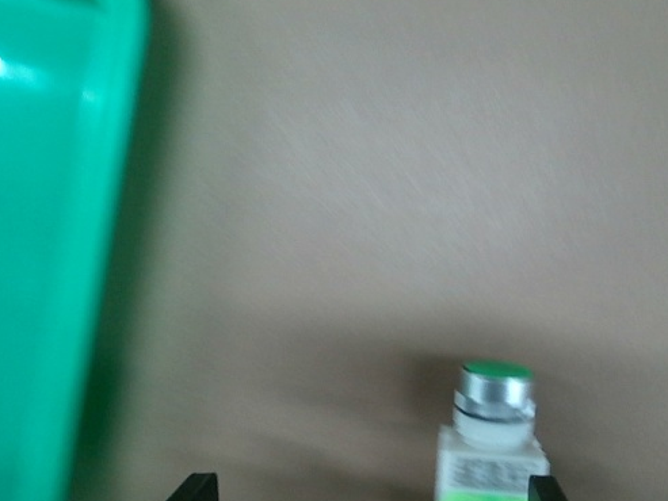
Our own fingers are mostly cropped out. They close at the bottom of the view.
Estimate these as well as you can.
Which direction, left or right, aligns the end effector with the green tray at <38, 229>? left
